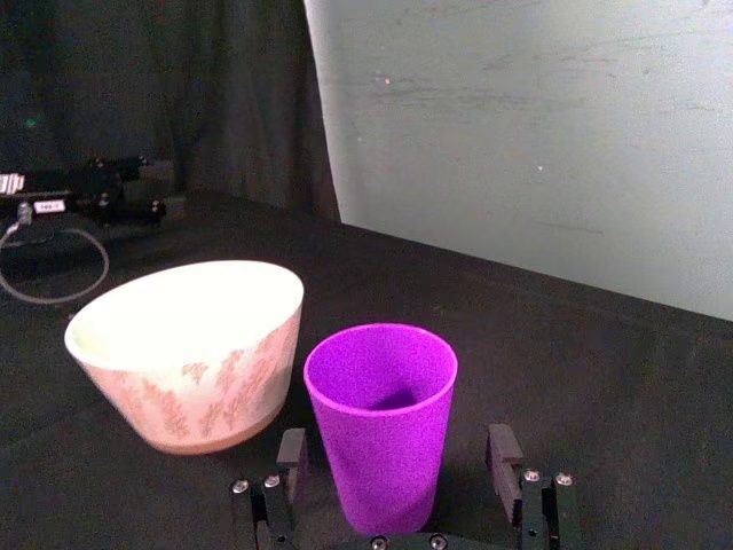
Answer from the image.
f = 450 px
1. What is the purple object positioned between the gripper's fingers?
It is a purple cup.
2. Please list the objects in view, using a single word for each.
Bowl, cup, gripper, cable, curtain, wall
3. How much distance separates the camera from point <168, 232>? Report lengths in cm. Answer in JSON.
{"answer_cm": 66.6}
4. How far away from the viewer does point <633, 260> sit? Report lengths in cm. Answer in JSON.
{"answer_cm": 66.4}
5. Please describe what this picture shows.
The picture shows a purple cup between the fingers of a gripper, beside a white and pink patterned bowl on a black surface, with a dark curtain, a pale grey panel and other black equipment in the background.
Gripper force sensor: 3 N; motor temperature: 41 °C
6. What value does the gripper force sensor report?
3 N
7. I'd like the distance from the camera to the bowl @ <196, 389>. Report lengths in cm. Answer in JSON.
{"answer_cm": 21.8}
